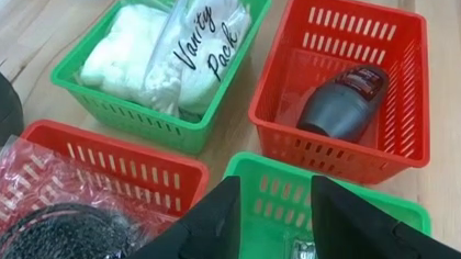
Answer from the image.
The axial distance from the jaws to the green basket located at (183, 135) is 4.9 inches.
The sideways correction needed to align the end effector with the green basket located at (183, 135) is 2.1 inches left.
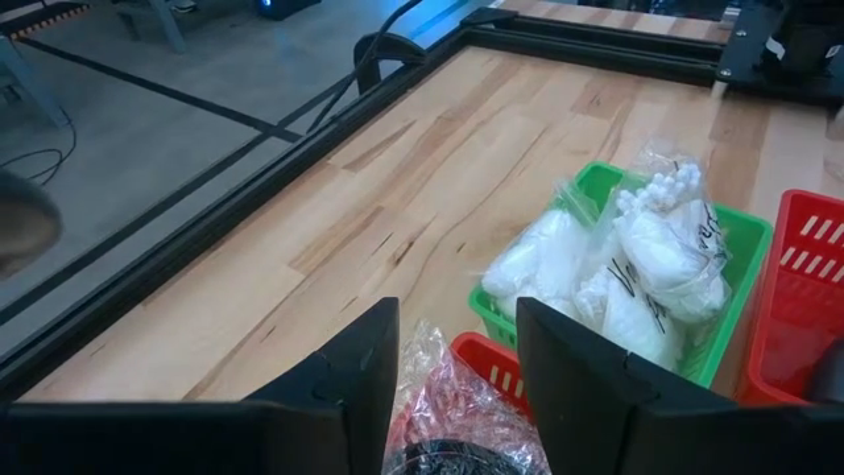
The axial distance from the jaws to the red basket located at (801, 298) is 5.8 inches.
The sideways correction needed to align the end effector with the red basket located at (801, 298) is 9.1 inches right.
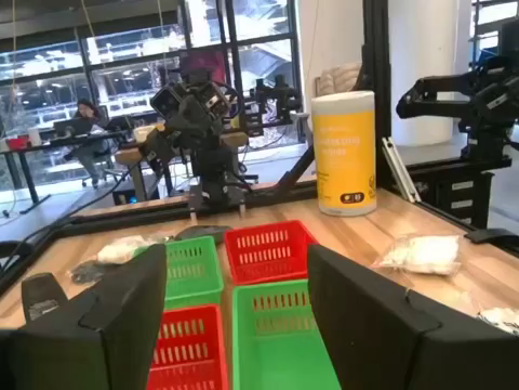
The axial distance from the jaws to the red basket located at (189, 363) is 6.9 inches.
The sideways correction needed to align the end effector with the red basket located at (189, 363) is 1.2 inches left.
